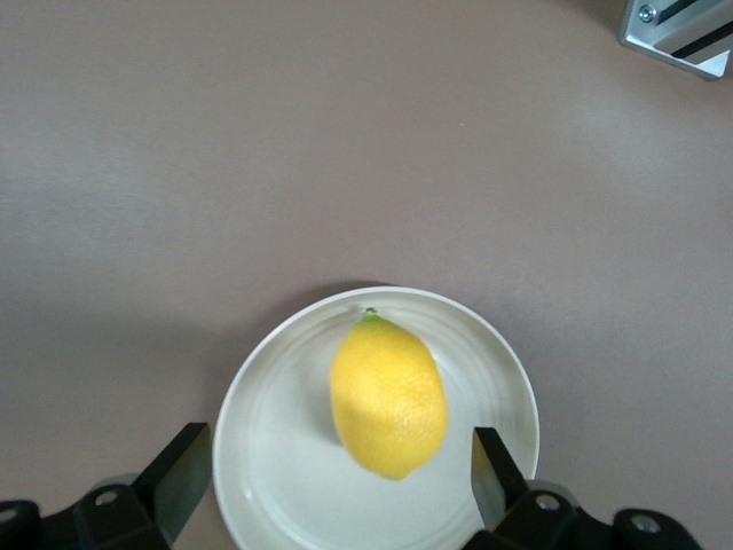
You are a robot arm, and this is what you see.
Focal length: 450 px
- nearest to the jaws — the lemon near [387, 398] or the plate near [291, 489]?
- The lemon.
